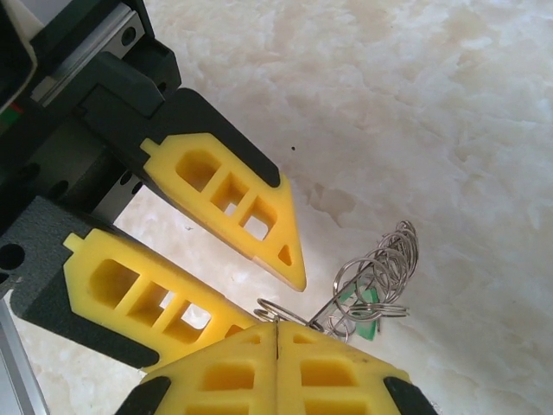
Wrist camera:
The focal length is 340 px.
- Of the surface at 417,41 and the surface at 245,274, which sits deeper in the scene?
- The surface at 417,41
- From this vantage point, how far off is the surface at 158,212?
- 31.9cm
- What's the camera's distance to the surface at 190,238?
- 29.9cm
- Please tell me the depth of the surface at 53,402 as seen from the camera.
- 26.8cm
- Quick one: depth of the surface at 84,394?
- 26.4cm
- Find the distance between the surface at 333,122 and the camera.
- 31.3cm
